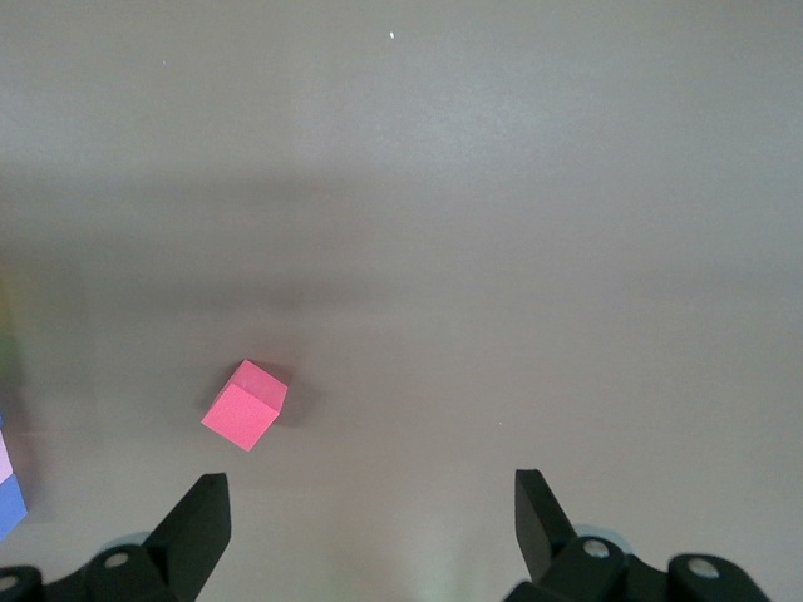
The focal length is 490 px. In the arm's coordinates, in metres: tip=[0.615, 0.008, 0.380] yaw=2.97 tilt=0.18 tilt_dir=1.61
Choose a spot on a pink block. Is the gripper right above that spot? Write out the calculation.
Pink block: pixel (249, 401)
Going straight down, the gripper lands at: (377, 258)
Error right in the picture: about -0.137 m
Error up in the picture: about -0.138 m
Picture right, in the arm's axes = (cos(yaw), sin(yaw)) = (cos(2.97), sin(2.97)) = (-0.985, 0.171)
Picture up, in the arm's axes = (-sin(yaw), cos(yaw)) = (-0.171, -0.985)
Move = error right * picture right + error up * picture up = -0.137 * (-0.985, 0.171) + (-0.138) * (-0.171, -0.985) = (0.159, 0.113) m
New position = tip + move = (0.615, 0.008) + (0.159, 0.113) = (0.774, 0.121) m
Length of the move = sqrt(0.159^2 + 0.113^2) = 0.195 m
Lined up (within 0.02 m)? 0.195 >= 0.02, so no
